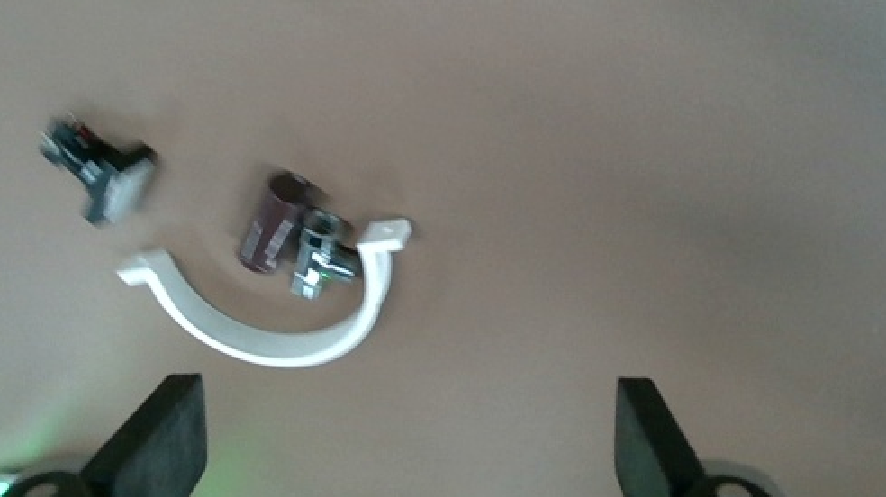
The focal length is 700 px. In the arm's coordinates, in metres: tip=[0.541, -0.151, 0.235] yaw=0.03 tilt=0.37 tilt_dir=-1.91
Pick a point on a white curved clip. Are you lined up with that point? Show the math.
White curved clip: pixel (276, 341)
Spot straight below the gripper: (495, 79)
Offset right in the image ≈ -0.152 m
Offset up in the image ≈ -0.197 m
Image right, in the arm's axes = (cos(yaw), sin(yaw)) = (cos(0.03), sin(0.03)) = (1.000, 0.030)
Image up, in the arm's axes = (-sin(yaw), cos(yaw)) = (-0.030, 1.000)
Move = offset right × image right + offset up × image up = -0.152 × (1.000, 0.030) + (-0.197) × (-0.030, 1.000) = (-0.146, -0.202) m
New position = tip + move = (0.541, -0.151) + (-0.146, -0.202) = (0.395, -0.353) m
Distance to move = √((-0.146)² + (-0.202)²) = 0.249 m
Lined up (within 0.02 m)? 0.249 ≥ 0.02, so no
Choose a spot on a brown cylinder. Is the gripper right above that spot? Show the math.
Brown cylinder: pixel (276, 224)
Spot straight below the gripper: (495, 79)
Offset right in the image ≈ -0.128 m
Offset up in the image ≈ -0.086 m
Image right, in the arm's axes = (cos(yaw), sin(yaw)) = (cos(0.03), sin(0.03)) = (1.000, 0.030)
Image up, in the arm's axes = (-sin(yaw), cos(yaw)) = (-0.030, 1.000)
Move = offset right × image right + offset up × image up = -0.128 × (1.000, 0.030) + (-0.086) × (-0.030, 1.000) = (-0.125, -0.090) m
New position = tip + move = (0.541, -0.151) + (-0.125, -0.090) = (0.416, -0.241) m
Distance to move = √((-0.125)² + (-0.090)²) = 0.154 m
Lined up (within 0.02 m)? 0.154 ≥ 0.02, so no
